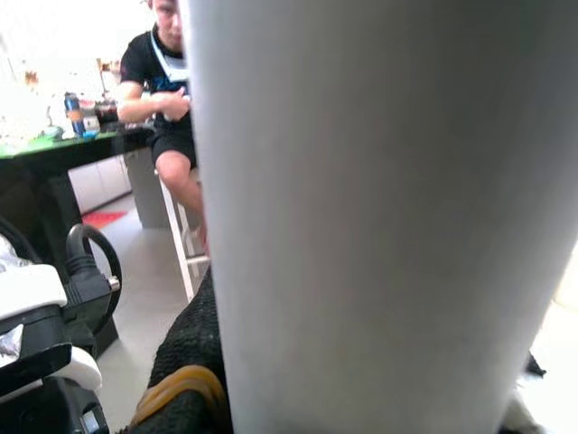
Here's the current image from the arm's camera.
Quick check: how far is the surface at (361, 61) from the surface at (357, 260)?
approx 2.5 cm
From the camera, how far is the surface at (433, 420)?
6.1 cm from the camera.
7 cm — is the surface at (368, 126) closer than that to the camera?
Yes.
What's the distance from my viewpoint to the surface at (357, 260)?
Maybe 5.0 cm.
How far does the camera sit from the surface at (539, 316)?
It's about 5.7 cm away.
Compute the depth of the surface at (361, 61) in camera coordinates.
I'd estimate 4.2 cm.
